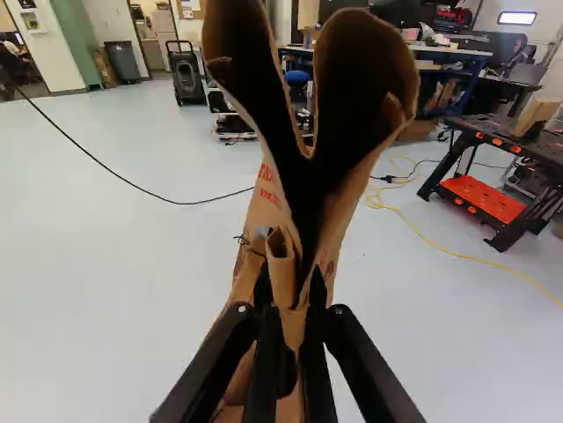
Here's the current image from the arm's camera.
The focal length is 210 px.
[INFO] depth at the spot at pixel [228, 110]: 2.2 m
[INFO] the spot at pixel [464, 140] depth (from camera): 1.4 m
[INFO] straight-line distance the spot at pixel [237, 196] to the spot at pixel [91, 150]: 2.0 m
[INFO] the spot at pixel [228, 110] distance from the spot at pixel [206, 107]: 1.8 m
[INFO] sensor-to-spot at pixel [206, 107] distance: 3.6 m
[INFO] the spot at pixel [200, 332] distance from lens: 0.9 m
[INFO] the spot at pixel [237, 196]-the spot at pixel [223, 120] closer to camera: the spot at pixel [237, 196]
